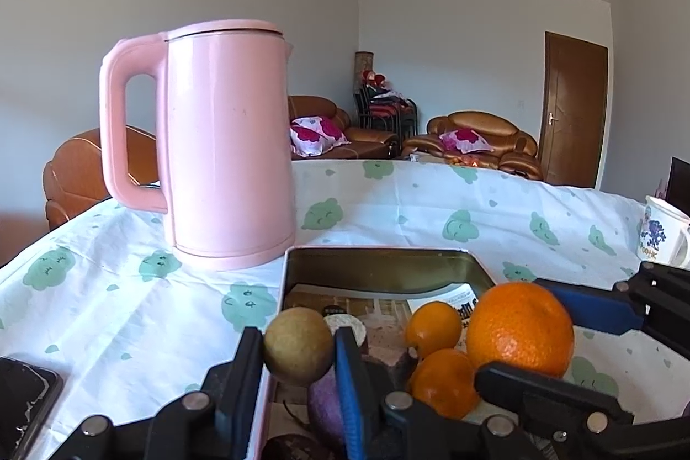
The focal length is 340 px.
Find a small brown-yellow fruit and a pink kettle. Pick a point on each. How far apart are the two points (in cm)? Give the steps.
Small brown-yellow fruit: at (299, 346), depth: about 10.4 cm
Pink kettle: at (225, 194), depth: about 29.6 cm
Offset in the image plane: about 10.4 cm
Depth offset = 29.6 - 10.4 = 19.2 cm
Total distance = sqrt(offset in the image plane^2 + depth offset^2) = sqrt(10.4^2 + 19.2^2) = 21.8 cm
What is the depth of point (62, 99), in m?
1.63
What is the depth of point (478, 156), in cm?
284.4
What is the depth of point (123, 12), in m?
1.72
